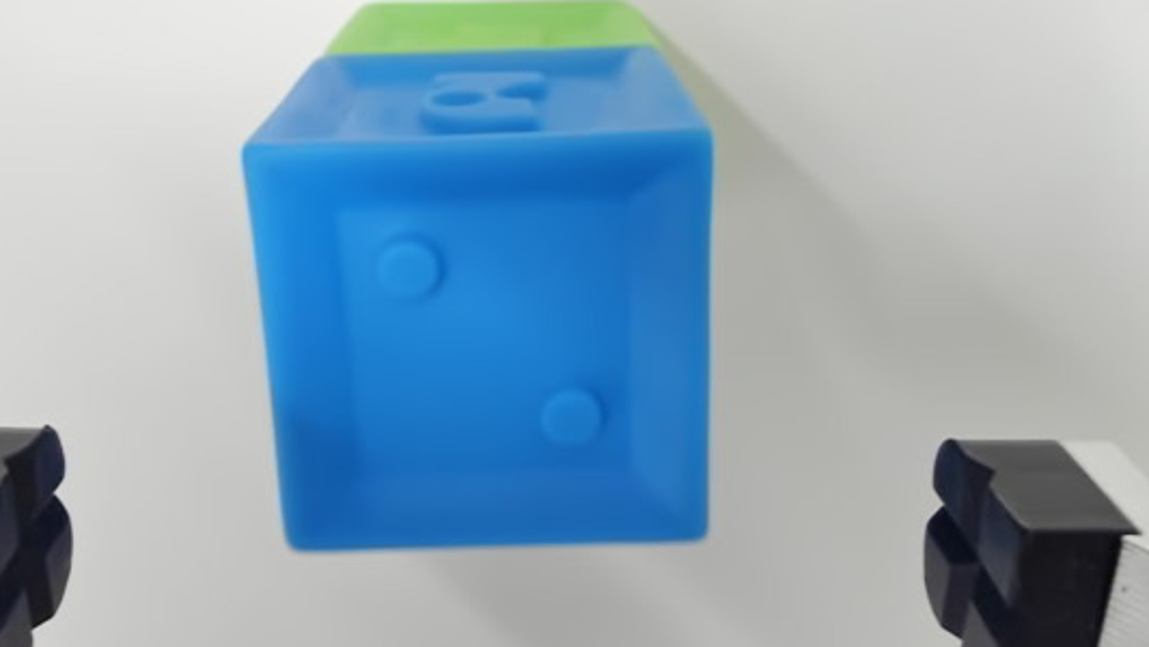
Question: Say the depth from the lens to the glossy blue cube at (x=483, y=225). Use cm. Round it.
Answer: Its depth is about 13cm.

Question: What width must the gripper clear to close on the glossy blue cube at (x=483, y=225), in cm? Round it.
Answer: Around 5cm, I'd say.

